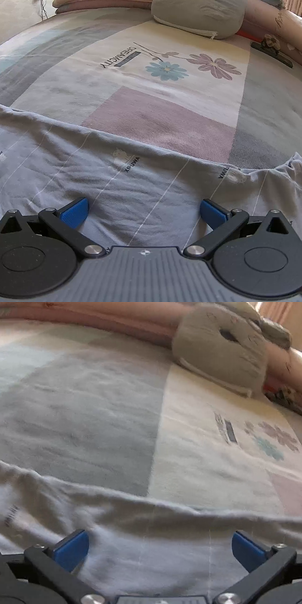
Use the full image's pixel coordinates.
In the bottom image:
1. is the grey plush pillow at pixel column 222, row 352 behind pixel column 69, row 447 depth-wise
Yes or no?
Yes.
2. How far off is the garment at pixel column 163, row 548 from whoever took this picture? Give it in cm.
16.2 cm.
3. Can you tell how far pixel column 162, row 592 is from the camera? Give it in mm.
134 mm.
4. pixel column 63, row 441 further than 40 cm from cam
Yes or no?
No.
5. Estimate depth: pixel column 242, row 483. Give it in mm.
264 mm.
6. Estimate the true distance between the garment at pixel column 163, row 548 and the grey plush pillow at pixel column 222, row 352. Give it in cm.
59.7 cm.
